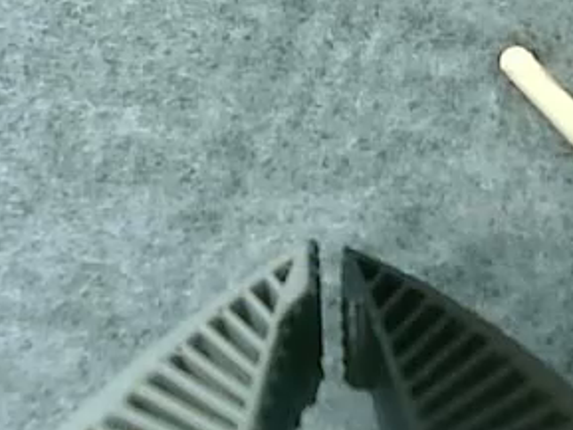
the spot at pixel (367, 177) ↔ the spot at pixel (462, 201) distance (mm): 17
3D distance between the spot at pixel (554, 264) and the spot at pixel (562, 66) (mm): 36
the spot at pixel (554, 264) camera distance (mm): 152
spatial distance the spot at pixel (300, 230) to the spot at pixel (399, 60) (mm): 36
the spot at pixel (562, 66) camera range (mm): 157
